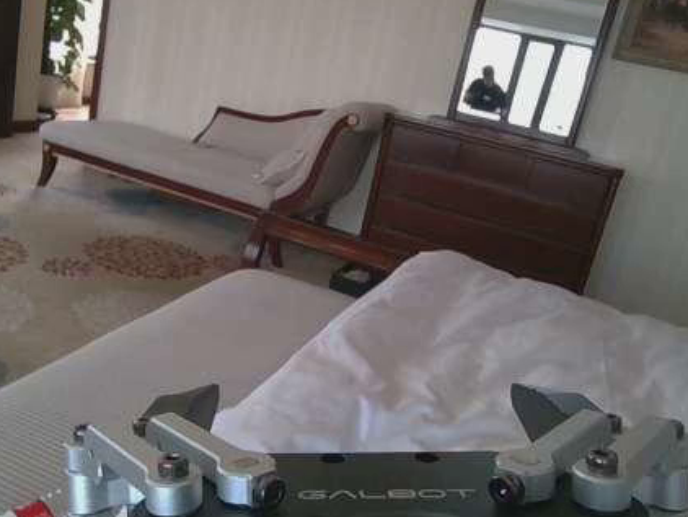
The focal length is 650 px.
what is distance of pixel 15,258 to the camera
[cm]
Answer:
It's 259 centimetres away.
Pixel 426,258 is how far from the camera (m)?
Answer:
1.63 metres from the camera.
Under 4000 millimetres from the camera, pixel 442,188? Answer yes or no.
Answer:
yes
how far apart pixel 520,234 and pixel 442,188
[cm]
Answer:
My estimate is 44 centimetres.
